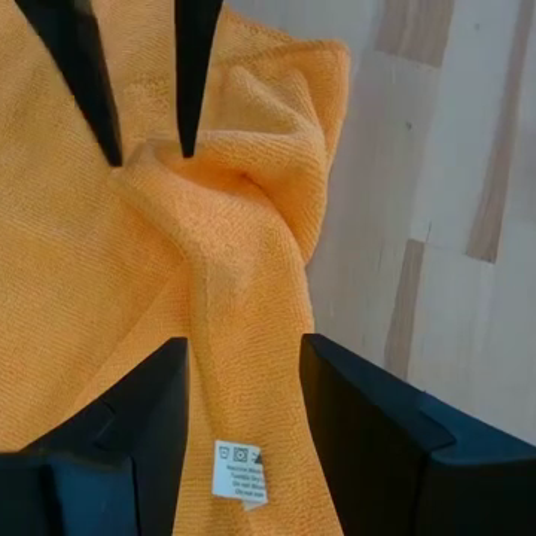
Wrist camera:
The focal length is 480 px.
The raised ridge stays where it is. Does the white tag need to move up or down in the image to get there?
Up
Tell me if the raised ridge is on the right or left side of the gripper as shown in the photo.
Left
